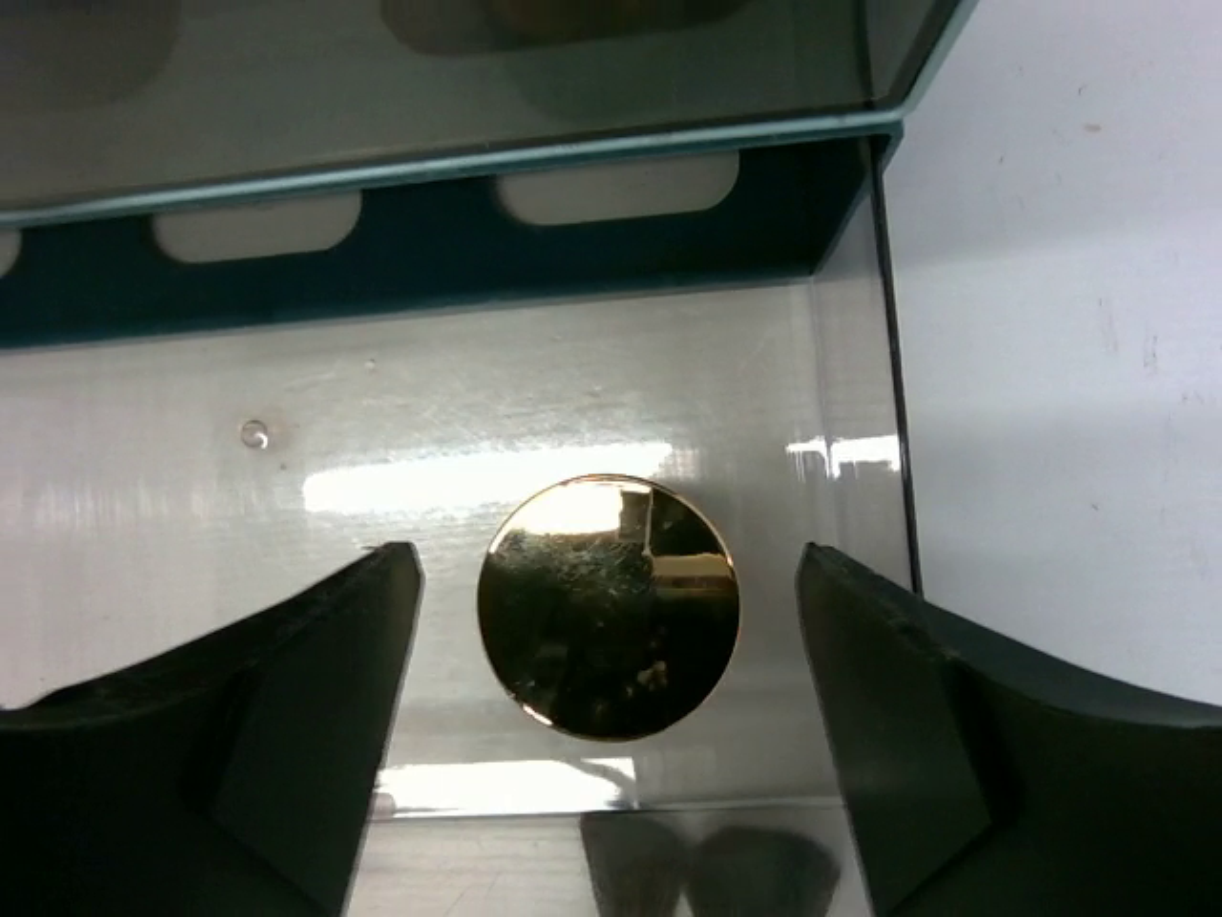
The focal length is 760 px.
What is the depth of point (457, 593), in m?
0.212
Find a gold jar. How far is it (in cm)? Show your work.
Location: (608, 606)
Edges: (609, 476), (609, 740)
Apparent span = 740 - 476 = 264 px
Physical span ≈ 5.3 cm
Depth = focal length × physical span / apparent span = 760 × 5.3 / 264 = 15.3 cm
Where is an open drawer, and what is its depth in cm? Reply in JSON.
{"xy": [191, 478], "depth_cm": 22.2}
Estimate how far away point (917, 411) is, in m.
0.204
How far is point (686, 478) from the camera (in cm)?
20.8
